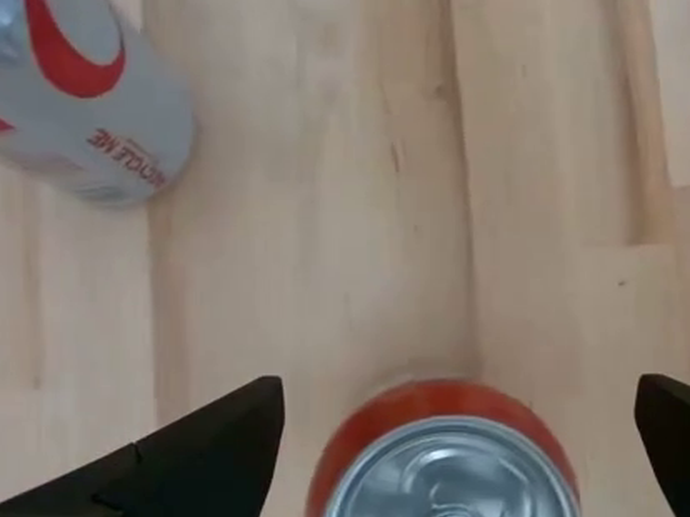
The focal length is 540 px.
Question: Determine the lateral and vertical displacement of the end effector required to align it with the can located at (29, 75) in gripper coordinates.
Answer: Left 10.8 centimeters and up 6.2 centimeters

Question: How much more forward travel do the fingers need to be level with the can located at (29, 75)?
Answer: About 5.0 centimeters

